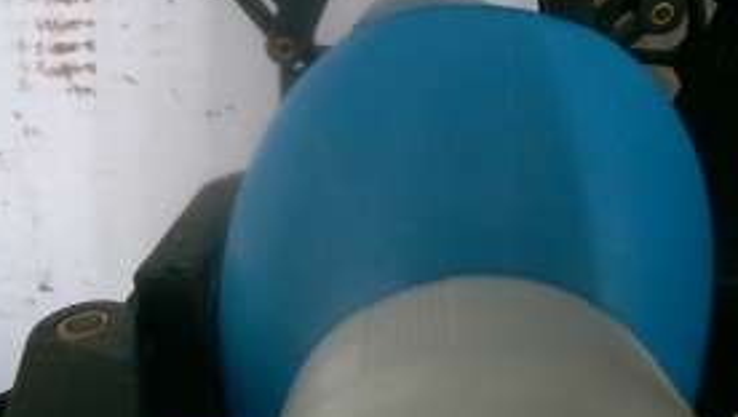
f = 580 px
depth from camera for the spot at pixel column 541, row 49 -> Around 0.076m.
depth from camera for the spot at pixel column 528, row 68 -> Around 0.075m.
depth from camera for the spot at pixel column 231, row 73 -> Around 0.394m.
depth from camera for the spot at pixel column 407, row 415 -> Around 0.049m.
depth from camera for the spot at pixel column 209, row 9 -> Around 0.380m.
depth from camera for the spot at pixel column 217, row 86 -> Around 0.397m.
